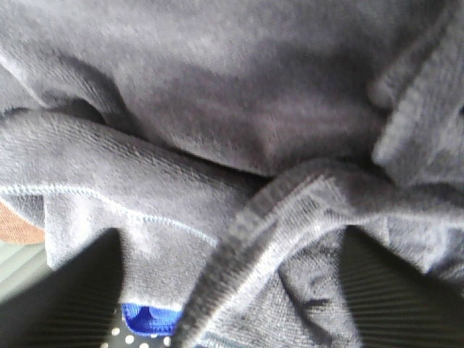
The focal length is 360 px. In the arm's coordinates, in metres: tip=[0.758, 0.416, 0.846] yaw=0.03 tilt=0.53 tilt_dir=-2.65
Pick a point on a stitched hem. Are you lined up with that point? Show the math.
Stitched hem: at (268, 225)
Going straight down, the gripper lands at: (274, 185)
Offset right in the image ≈ 0.011 m
Offset up in the image ≈ 0.016 m, after correcting for the viewing angle (in raw pixels, the point is below the landing spot)
Image right, in the arm's axes = (cos(yaw), sin(yaw)) = (cos(0.03), sin(0.03)) = (1.000, 0.030)
Image up, in the arm's axes = (-sin(yaw), cos(yaw)) = (-0.030, 1.000)
Move = offset right × image right + offset up × image up = 0.011 × (1.000, 0.030) + 0.016 × (-0.030, 1.000) = (0.011, 0.016) m
Target = tip + move = (0.758, 0.416) + (0.011, 0.016) = (0.769, 0.432) m
Distance to move = √(0.011² + 0.016²) = 0.019 m
Lined up (within 0.02 m)? 0.019 < 0.02, so yes
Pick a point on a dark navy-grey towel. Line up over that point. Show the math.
Dark navy-grey towel: at (239, 109)
Going straight down, the gripper lands at: (274, 185)
Offset right in the image ≈ -0.020 m
Offset up in the image ≈ 0.029 m
Image right, in the arm's axes = (cos(yaw), sin(yaw)) = (cos(0.03), sin(0.03)) = (1.000, 0.030)
Image up, in the arm's axes = (-sin(yaw), cos(yaw)) = (-0.030, 1.000)
Move = offset right × image right + offset up × image up = -0.020 × (1.000, 0.030) + 0.029 × (-0.030, 1.000) = (-0.021, 0.028) m
Target = tip + move = (0.758, 0.416) + (-0.021, 0.028) = (0.737, 0.444) m
Distance to move = √((-0.021)² + 0.028²) = 0.035 m
Lined up before moving (within 0.02 m)? 0.035 ≥ 0.02, so no
